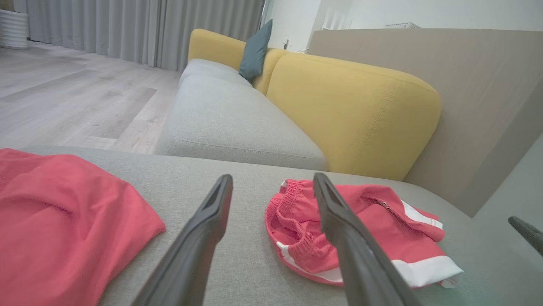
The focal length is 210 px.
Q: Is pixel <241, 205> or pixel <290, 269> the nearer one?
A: pixel <290, 269>
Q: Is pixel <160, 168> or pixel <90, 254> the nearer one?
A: pixel <90, 254>
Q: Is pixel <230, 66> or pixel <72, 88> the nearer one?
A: pixel <72, 88>
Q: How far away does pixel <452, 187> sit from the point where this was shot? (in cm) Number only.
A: 68.8
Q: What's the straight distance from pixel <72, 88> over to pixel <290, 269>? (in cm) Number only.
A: 211.3
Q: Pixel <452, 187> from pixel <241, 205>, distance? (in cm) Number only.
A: 76.0
